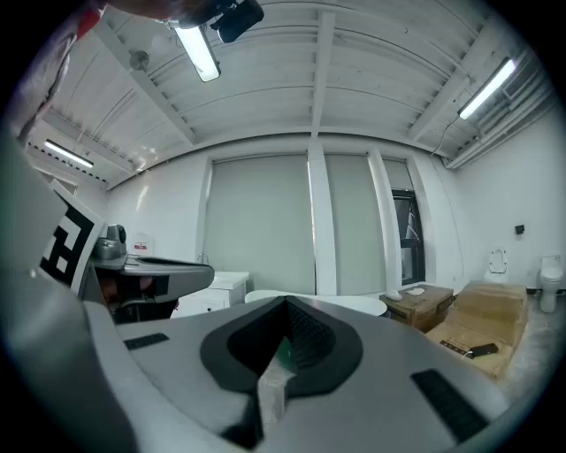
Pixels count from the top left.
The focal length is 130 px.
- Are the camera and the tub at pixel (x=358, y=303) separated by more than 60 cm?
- Yes.
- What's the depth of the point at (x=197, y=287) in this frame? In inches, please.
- 5.1 in.
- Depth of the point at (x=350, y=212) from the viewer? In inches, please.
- 67.6 in.
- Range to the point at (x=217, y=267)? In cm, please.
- 169.5 cm.
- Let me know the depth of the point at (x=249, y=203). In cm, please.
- 181.3 cm.
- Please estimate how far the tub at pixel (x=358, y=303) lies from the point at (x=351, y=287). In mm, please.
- 349 mm.
